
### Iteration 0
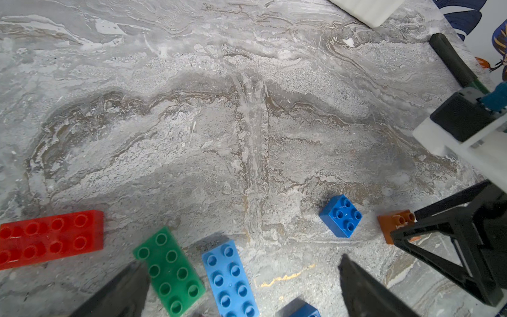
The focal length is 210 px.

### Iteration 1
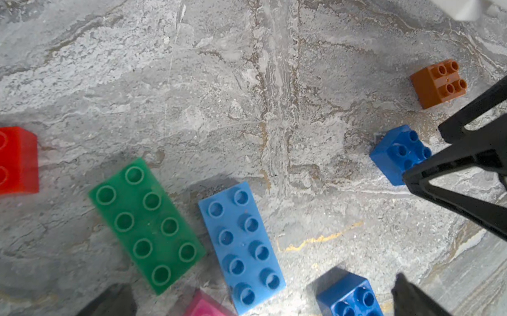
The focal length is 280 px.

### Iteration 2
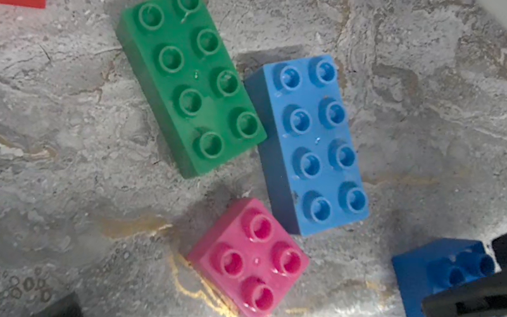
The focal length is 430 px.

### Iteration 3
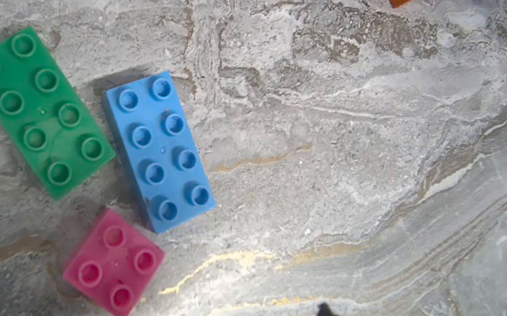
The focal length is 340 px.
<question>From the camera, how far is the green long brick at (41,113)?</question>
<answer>~11.8 cm.</answer>
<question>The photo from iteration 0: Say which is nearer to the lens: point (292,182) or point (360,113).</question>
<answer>Point (292,182).</answer>
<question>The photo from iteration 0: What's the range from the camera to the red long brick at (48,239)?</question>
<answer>~15.6 cm.</answer>
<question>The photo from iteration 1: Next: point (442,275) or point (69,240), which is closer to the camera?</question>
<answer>Point (69,240).</answer>
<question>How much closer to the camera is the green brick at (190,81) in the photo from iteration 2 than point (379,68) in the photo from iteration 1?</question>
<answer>7.8 cm.</answer>
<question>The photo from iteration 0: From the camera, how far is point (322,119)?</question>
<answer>~28.5 cm.</answer>
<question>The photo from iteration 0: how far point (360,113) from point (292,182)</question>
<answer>~15.3 cm.</answer>
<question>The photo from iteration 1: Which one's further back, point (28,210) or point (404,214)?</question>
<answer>Point (404,214).</answer>
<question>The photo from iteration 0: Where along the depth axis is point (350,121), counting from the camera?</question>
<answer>~29.7 cm.</answer>
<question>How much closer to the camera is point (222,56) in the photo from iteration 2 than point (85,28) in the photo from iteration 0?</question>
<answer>7.0 cm.</answer>
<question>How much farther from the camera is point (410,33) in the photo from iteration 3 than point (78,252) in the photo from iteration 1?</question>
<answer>10.0 cm.</answer>
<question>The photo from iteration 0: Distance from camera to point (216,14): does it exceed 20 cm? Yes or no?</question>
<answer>Yes.</answer>
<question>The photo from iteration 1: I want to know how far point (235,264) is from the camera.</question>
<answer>~16.1 cm.</answer>
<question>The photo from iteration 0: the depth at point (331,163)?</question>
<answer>~26.7 cm.</answer>
